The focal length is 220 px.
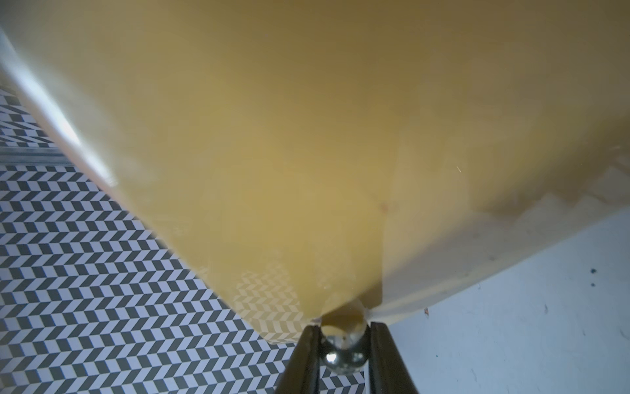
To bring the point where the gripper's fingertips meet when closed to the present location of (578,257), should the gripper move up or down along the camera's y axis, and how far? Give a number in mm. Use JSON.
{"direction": "up", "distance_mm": 24}

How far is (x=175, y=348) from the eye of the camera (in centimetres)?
51.2

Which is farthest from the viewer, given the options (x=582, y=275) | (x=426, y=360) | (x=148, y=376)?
(x=148, y=376)

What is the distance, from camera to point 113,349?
19.29 inches

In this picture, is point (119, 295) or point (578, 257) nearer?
point (578, 257)

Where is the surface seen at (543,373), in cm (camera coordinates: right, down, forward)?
(13.3, 9.7, 13.4)

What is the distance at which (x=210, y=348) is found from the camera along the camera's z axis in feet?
1.730

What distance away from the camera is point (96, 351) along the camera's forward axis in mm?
485

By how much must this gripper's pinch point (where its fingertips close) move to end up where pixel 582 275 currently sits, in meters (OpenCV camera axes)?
(0.131, -0.015, 0.022)

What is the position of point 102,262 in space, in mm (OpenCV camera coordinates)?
(-541, 135, 536)

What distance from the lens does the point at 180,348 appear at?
51.4 cm

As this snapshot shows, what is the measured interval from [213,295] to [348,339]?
1.937 ft

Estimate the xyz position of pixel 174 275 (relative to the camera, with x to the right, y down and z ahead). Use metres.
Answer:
(-0.383, 0.171, 0.559)

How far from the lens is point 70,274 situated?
515 mm

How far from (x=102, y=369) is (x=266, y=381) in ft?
1.157

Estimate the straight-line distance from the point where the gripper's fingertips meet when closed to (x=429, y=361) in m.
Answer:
0.205

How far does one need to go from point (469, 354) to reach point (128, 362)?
67.0 cm

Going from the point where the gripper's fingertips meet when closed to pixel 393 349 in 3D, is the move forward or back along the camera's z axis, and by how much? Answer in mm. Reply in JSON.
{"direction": "back", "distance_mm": 20}

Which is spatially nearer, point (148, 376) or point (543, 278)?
point (543, 278)

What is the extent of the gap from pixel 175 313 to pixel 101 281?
0.616ft

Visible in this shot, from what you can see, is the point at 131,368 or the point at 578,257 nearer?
the point at 578,257

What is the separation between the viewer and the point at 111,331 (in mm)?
500

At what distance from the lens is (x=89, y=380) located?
0.468 meters

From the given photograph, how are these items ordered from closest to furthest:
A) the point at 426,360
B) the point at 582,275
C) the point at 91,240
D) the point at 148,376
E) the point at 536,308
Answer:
the point at 582,275, the point at 536,308, the point at 426,360, the point at 148,376, the point at 91,240

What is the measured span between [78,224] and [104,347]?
0.942 feet

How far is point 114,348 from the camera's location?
0.491 metres

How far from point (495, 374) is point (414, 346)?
106 millimetres
